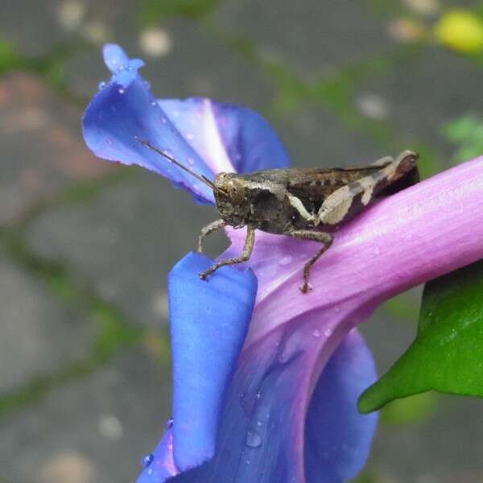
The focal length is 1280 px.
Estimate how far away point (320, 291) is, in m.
0.137
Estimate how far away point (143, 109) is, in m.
0.143
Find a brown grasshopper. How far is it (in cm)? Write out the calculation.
Location: (298, 201)
Edges: (201, 230), (416, 179)
Apparent size = √((416 - 201)² + (230 - 179)²) = 221 px
Actual size ≈ 2.4 cm
Distance from the camera = focal length × actual size / apparent size = 1280 × 2.4 / 221 = 13.9 cm
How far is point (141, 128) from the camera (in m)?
0.143
